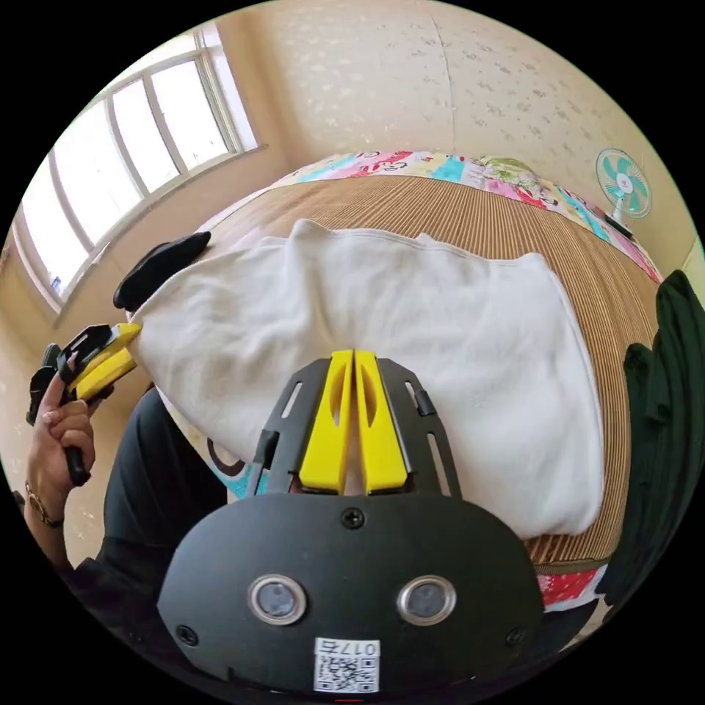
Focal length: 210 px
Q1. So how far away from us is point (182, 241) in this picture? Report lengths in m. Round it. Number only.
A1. 0.43

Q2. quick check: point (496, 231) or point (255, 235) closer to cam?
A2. point (496, 231)

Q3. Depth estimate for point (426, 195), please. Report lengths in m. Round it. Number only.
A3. 0.40

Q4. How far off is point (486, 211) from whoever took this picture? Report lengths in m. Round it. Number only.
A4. 0.33

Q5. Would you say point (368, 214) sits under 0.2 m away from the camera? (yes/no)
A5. no

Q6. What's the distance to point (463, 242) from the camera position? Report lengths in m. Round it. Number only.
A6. 0.27

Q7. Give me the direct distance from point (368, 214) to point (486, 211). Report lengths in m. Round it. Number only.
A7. 0.27

